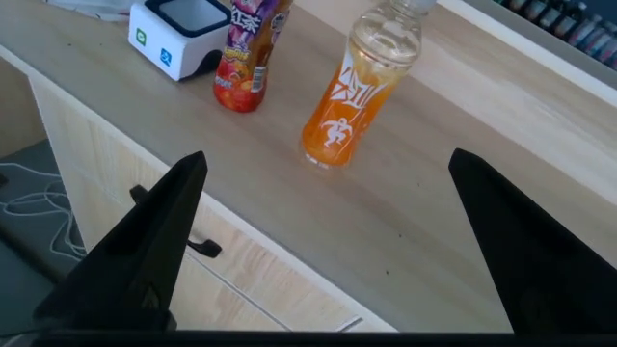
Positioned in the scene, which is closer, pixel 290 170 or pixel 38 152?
pixel 290 170

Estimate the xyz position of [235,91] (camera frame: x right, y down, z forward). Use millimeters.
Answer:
(-82, -103, 389)

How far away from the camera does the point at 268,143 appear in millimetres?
405

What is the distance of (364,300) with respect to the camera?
328mm

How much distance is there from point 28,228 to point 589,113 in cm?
162.2

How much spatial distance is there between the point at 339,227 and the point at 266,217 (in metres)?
0.085

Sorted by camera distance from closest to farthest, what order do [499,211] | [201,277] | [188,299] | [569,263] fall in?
[569,263]
[499,211]
[201,277]
[188,299]

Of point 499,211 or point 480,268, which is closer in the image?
point 499,211

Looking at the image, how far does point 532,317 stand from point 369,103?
0.850 feet

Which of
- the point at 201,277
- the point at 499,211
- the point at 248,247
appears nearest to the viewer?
the point at 499,211

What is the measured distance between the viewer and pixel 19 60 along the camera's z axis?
36.5 centimetres

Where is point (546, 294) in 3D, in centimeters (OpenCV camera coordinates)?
(5.8, 2.8, 7.6)

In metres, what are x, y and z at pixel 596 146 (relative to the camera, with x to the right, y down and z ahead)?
(0.518, -0.054, 0.561)

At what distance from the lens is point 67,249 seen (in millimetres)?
1149

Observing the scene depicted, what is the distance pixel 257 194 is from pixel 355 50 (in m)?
0.179

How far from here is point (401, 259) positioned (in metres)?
0.369

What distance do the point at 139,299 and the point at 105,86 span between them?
386 millimetres

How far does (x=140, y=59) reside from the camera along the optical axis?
0.421 metres

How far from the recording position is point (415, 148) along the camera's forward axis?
499 millimetres

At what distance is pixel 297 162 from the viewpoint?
40.1 centimetres

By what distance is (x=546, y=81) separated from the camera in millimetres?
545

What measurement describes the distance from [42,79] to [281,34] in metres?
0.359

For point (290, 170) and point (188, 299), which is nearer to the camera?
point (290, 170)
